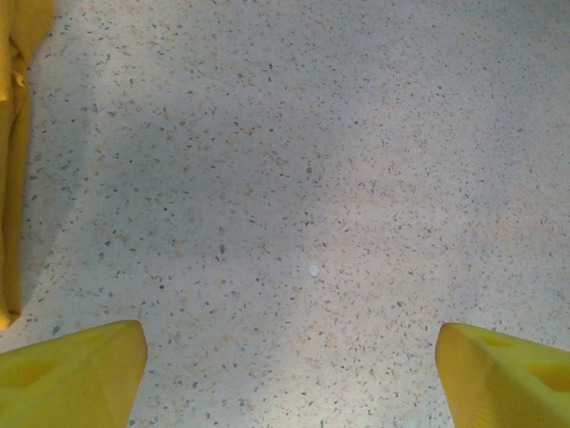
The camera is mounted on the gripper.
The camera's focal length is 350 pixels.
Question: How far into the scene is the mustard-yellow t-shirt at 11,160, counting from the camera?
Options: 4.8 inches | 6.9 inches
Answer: 6.9 inches

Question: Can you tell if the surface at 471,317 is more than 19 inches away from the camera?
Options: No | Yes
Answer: No

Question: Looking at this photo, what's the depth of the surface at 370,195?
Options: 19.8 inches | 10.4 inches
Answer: 10.4 inches

